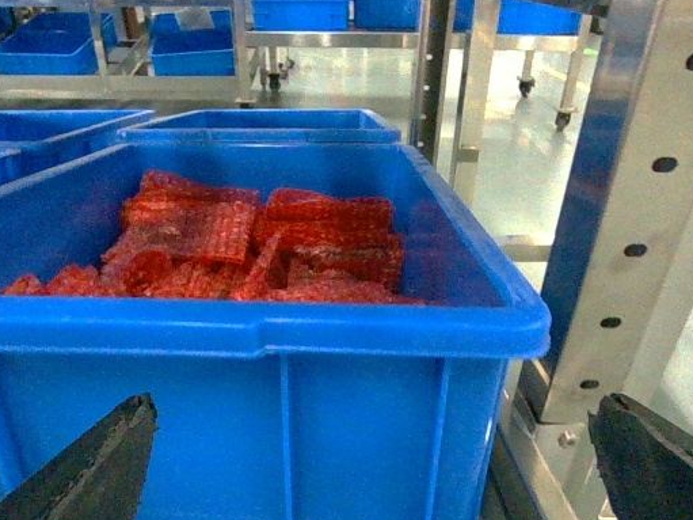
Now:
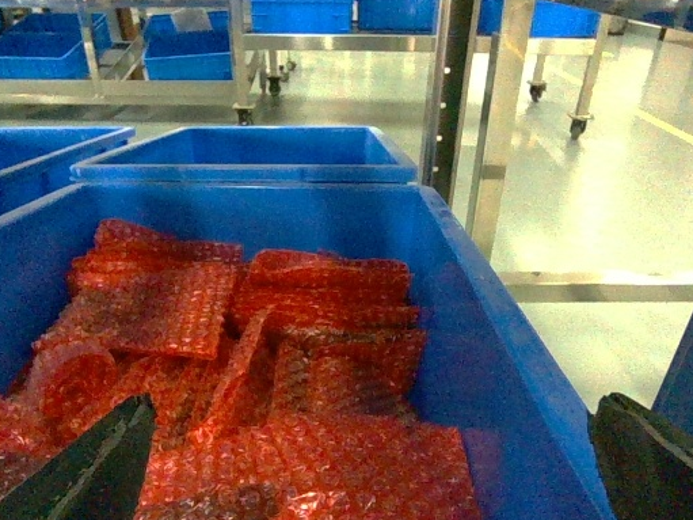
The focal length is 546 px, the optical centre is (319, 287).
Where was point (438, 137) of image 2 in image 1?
[422, 116]
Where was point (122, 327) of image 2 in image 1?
[170, 244]
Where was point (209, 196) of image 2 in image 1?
[231, 153]
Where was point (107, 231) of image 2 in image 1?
[150, 180]
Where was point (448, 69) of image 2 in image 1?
[429, 56]
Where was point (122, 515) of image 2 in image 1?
on the gripper
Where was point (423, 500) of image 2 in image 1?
hidden
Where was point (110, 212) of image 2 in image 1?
[151, 165]
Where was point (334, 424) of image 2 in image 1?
[334, 286]
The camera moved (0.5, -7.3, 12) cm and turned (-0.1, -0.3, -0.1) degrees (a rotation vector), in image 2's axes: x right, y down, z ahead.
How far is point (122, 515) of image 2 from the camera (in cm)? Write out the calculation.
Match in image 1: it moves with the camera, so can't triangulate
Estimated depth ≈ 8.7 cm
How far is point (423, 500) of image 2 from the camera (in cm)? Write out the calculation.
Match in image 1: hidden, so can't triangulate
Estimated depth ≈ 24.0 cm
